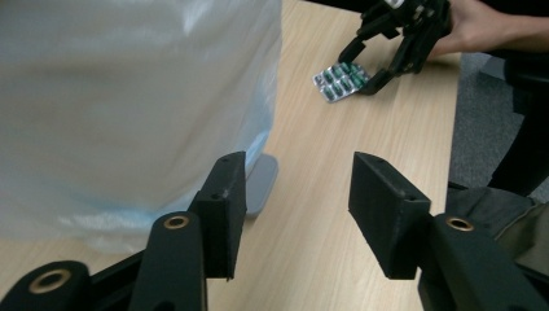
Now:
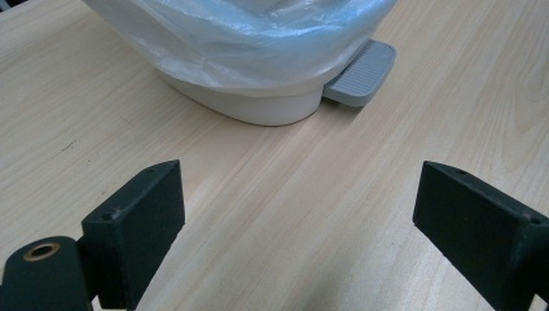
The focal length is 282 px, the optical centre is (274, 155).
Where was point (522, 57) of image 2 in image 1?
[375, 136]
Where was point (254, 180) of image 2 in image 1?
hidden
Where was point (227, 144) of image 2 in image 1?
hidden
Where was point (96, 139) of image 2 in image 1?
hidden
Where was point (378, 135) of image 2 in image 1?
[275, 230]
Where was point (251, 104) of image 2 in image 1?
hidden
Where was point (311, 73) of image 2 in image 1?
hidden
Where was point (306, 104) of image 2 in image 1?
hidden
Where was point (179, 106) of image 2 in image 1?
hidden
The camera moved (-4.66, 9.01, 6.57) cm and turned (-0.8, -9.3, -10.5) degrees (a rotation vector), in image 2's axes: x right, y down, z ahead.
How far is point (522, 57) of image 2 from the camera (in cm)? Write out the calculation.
Match in image 1: (375, 136)
Lens distortion: small
Without the rotation = (375, 136) rotated by (0.8, 9.3, 10.5) degrees = (433, 155)
Disparity in y = 155 − 57 = 98 px
Pixels from centre = 155 − 155 = 0 px
Depth = (focal length × move down − pixels from centre × move ahead) ÷ disparity = (282 × 9.01 − 0 × 6.57) ÷ 98 = (2540.82 − 0) ÷ 98 = 2540.82 ÷ 98 = 25.9 cm
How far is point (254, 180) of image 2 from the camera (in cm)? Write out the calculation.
Match in image 1: hidden, so can't triangulate
Depth ≈ 19.7 cm
